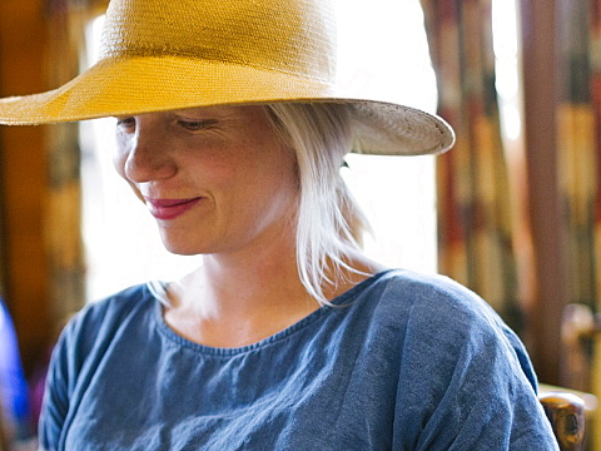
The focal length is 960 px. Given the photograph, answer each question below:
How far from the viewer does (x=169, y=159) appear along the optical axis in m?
1.04

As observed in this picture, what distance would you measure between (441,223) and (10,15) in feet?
9.99

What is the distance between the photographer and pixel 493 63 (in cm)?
352

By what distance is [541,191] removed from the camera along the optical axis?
3.57 metres

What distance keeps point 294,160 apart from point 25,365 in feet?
14.2

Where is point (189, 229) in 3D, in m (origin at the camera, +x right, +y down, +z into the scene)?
(-0.12, 0.00, 1.05)

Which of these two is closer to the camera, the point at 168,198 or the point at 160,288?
the point at 168,198

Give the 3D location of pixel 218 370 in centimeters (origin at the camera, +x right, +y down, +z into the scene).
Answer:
(-9, 16, 106)

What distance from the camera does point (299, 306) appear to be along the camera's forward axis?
3.53 ft

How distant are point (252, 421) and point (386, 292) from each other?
19cm

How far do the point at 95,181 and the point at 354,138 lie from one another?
3781mm

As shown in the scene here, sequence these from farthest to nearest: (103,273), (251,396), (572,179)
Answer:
(103,273) → (572,179) → (251,396)

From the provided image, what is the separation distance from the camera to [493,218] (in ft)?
11.4

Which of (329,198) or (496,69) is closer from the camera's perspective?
(329,198)

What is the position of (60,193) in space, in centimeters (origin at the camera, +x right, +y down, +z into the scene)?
(-123, -17, 490)

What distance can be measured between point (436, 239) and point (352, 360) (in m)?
2.69

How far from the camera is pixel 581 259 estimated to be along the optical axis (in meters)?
3.34

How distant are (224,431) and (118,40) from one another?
0.45 metres

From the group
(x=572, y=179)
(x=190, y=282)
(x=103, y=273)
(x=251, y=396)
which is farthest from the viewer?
(x=103, y=273)

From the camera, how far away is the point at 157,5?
1045mm

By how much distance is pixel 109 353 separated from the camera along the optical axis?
116 cm

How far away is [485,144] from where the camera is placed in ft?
11.5

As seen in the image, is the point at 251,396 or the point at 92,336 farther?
the point at 92,336
